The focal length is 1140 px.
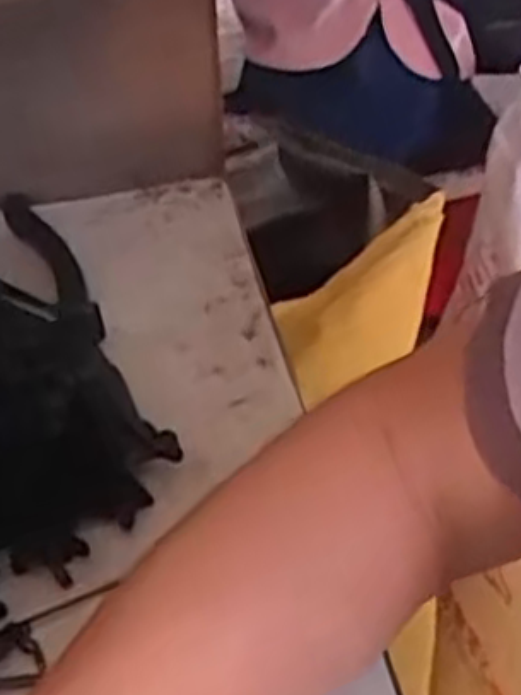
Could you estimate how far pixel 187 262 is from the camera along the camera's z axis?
54.5 centimetres

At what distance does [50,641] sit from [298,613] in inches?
4.59

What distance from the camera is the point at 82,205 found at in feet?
1.885

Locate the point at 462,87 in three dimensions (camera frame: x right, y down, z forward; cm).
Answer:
(17.3, -22.3, 95.8)

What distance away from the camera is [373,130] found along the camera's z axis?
0.925m

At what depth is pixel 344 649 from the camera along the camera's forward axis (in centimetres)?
32.5

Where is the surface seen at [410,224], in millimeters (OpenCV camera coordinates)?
(100, -82, 747)

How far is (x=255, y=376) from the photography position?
0.482 meters

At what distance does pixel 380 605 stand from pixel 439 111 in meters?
0.689

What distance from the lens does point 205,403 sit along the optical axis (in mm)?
467

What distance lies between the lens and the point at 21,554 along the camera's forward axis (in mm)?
410

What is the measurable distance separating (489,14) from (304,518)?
75.8 centimetres

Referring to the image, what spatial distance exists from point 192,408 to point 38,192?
0.580ft

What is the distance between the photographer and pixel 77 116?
1.814ft

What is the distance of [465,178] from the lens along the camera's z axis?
39.80 inches

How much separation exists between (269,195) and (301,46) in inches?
5.51

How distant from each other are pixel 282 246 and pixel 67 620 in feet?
1.719

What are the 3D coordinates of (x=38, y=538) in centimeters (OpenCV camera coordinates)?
(-7.7, 6.6, 41.1)
